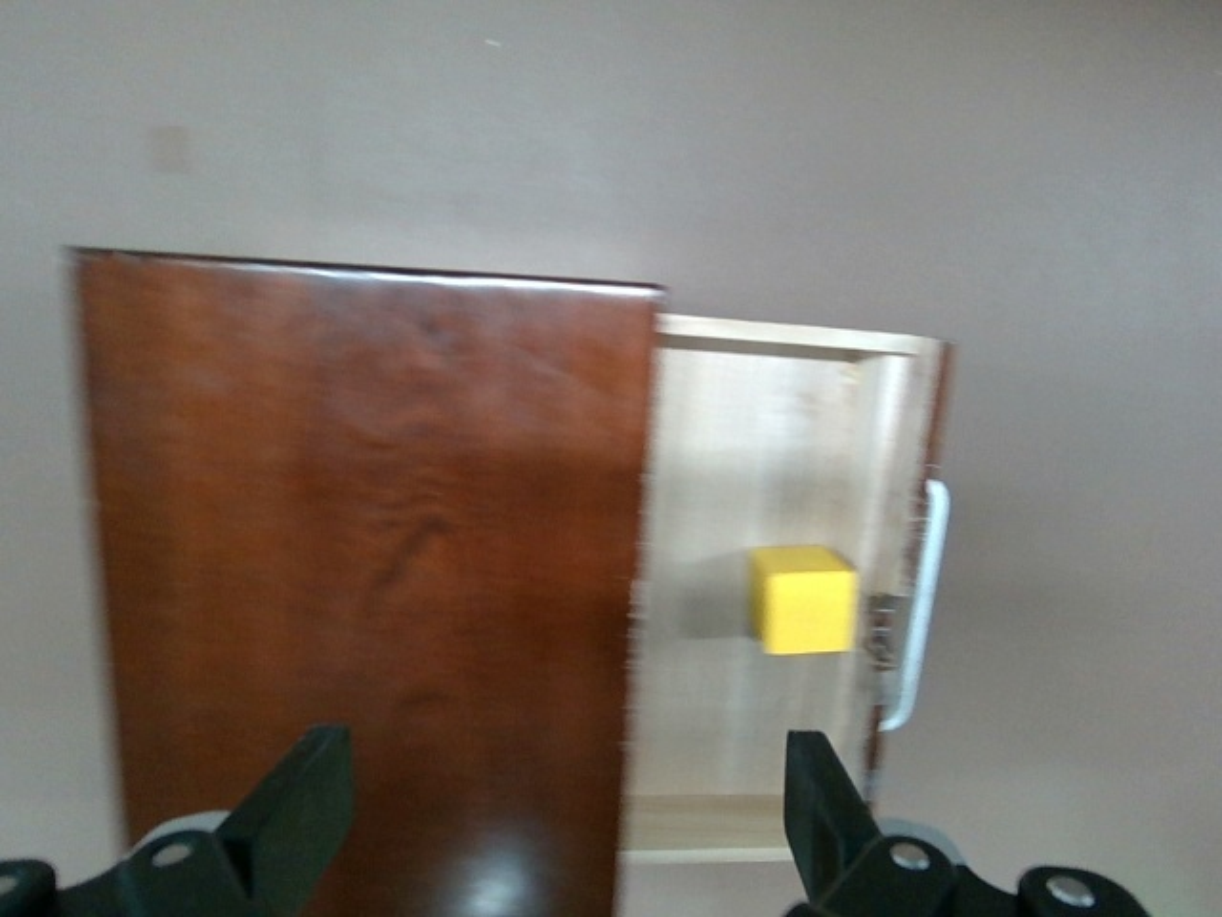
- Distance, the box lid @ (x=363, y=574) to the yellow block @ (x=802, y=597)? Measure in inches. Tell me briefly.
- Straight line: 9.4 inches.
- Along the viewing direction, how far away is the box lid? Measure in inches. Tell me briefly.
- 13.8 inches or so.
- depth from camera for the yellow block
Measure in inches. Tell me briefly.
- The camera is 16.6 inches from the yellow block.
- What width must the gripper clear to close on the yellow block? Measure in inches. Tell me briefly.
- I'd put it at 2.4 inches.
